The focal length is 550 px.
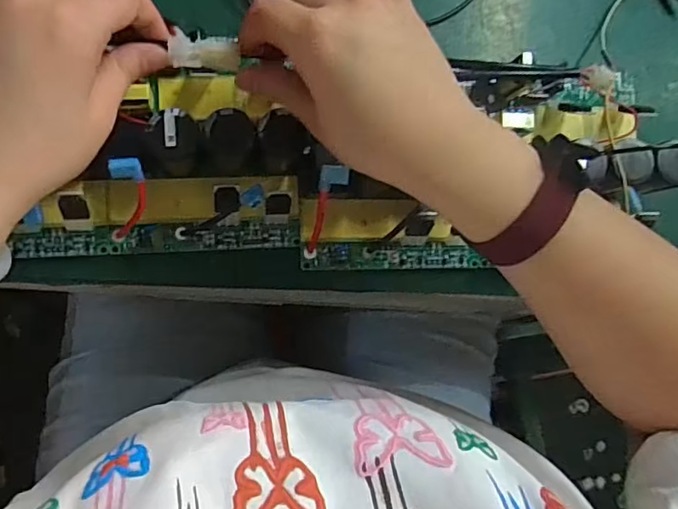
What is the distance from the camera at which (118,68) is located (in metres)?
0.268

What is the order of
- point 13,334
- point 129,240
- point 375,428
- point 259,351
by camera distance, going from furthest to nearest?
point 13,334 → point 259,351 → point 129,240 → point 375,428

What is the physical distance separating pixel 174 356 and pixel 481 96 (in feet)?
1.079

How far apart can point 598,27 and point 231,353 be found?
403mm

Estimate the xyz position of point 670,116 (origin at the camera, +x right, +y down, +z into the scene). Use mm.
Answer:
(247, -104, 438)

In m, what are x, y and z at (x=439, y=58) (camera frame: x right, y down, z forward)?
(0.048, -0.096, 0.275)

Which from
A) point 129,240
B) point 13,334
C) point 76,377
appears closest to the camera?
point 129,240

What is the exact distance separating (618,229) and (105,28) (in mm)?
258

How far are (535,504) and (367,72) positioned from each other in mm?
205

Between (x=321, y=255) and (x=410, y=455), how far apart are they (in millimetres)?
145

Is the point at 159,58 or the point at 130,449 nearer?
the point at 130,449

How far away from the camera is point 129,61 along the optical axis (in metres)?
0.272

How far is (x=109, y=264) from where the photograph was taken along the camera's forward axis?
0.371 meters

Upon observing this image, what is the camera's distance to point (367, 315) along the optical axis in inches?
21.88

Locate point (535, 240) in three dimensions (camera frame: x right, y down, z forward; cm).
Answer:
(9.0, -0.7, 26.5)

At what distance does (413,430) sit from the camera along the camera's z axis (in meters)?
0.272

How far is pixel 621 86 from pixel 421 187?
0.238 m

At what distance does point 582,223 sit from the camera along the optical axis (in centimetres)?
27.9

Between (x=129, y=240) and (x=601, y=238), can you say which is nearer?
(x=601, y=238)

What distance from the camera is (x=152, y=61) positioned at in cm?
28.0

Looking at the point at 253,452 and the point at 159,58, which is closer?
the point at 253,452

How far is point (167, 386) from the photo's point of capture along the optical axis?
472 millimetres

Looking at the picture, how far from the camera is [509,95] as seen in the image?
0.384m
